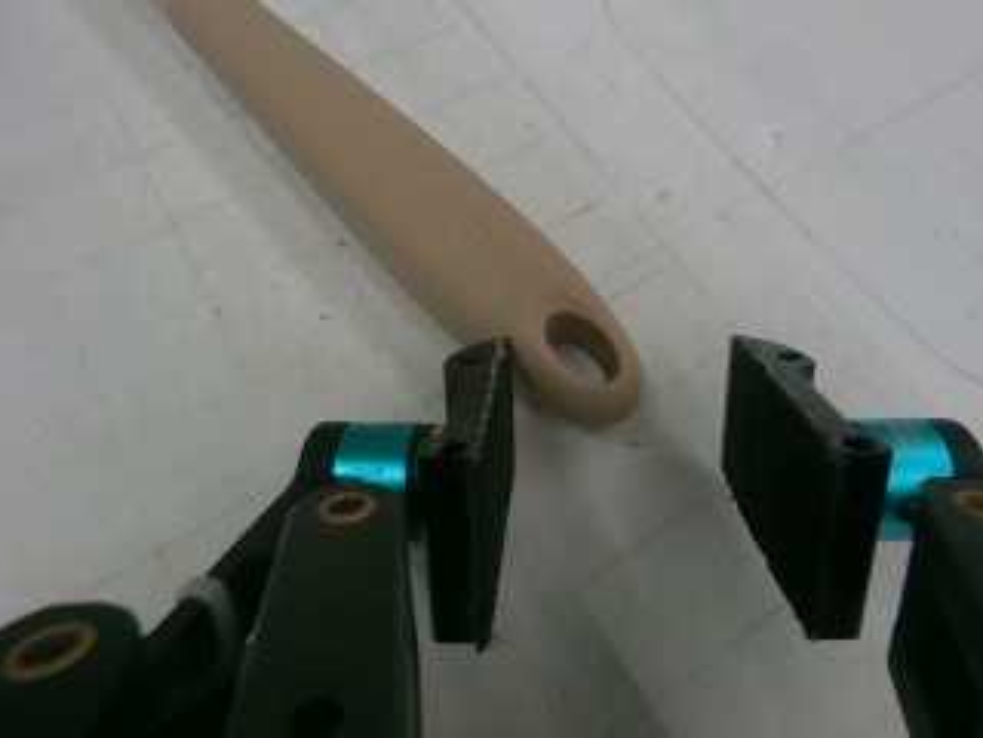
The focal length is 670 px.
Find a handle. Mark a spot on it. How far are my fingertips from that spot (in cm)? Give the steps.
Where the fingertips would meet: pixel (604, 407), depth ≈ 11.2 cm
Handle: pixel (459, 247), depth ≈ 11.2 cm
Ahead = object depth − fingertip depth = 11.2 − 11.2 = 0.0 cm
Right of the fingertips ≈ -2.4 cm
Down from the fingertips ≈ -2.7 cm
Distance = √(ahead² + right² + down²) = √(0.0² + (-2.4)² + (-2.7)²) = 3.6 cm
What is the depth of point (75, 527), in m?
0.10
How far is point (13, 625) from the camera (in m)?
0.05
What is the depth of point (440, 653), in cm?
9.9
